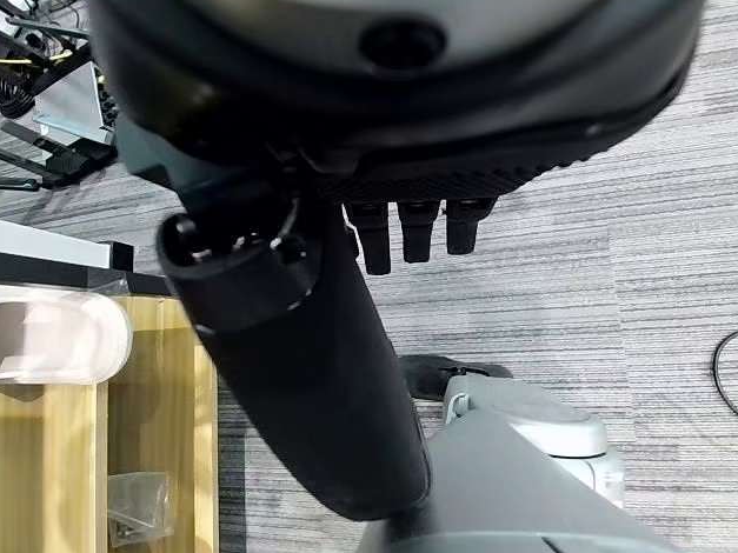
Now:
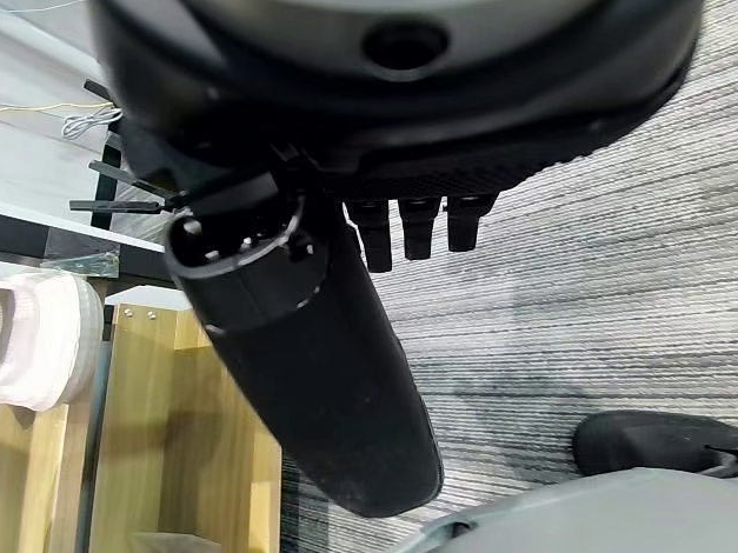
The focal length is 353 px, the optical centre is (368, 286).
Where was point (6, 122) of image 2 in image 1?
out of view
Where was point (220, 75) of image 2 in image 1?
on the gripper
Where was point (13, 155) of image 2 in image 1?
out of view
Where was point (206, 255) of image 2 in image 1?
on the gripper
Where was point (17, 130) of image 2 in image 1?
out of view
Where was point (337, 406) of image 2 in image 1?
on the gripper
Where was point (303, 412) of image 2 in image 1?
on the gripper
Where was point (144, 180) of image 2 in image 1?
on the gripper
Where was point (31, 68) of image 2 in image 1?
out of view
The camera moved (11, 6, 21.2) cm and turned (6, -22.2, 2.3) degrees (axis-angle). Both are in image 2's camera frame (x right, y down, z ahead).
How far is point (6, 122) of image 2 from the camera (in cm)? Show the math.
In image 1: out of view, so can't triangulate
Estimated depth ≈ 82.8 cm
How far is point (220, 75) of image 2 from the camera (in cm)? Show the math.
In image 1: it moves with the camera, so can't triangulate
Estimated depth ≈ 4.2 cm
